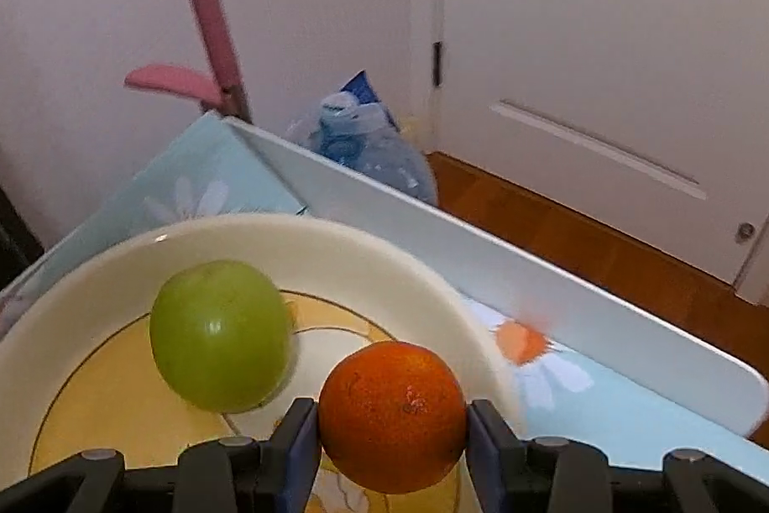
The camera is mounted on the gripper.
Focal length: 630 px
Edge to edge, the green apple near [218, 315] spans 51 millimetres.
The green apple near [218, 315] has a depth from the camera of 203 millimetres.
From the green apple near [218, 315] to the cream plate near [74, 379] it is 84 millimetres.
